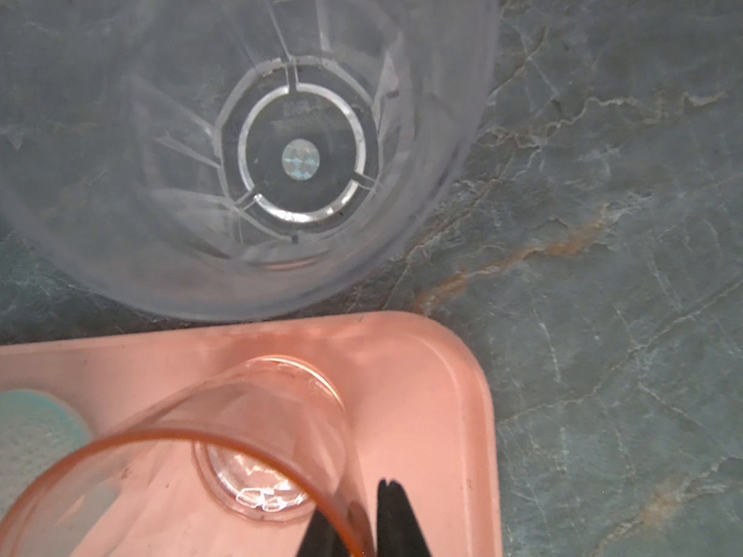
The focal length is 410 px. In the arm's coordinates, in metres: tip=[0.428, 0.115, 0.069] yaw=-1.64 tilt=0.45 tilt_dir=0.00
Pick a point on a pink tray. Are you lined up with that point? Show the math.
Pink tray: pixel (403, 372)
Spot straight below the gripper: (361, 414)
Gap right in the picture ≈ 0.015 m
Gap up in the picture ≈ 0.014 m
Picture right, in the arm's axes = (cos(yaw), sin(yaw)) = (cos(-1.64), sin(-1.64)) = (-0.069, -0.998)
Picture up, in the arm's axes = (-sin(yaw), cos(yaw)) = (0.998, -0.069)
Move = gap right × picture right + gap up × picture up = 0.015 × (-0.069, -0.998) + 0.014 × (0.998, -0.069) = (0.013, -0.016) m
Target = tip + move = (0.428, 0.115) + (0.013, -0.016) = (0.441, 0.099) m
Distance to move = √(0.013² + (-0.016)²) = 0.021 m
Lined up (within 0.02 m)? 0.021 ≥ 0.02, so no
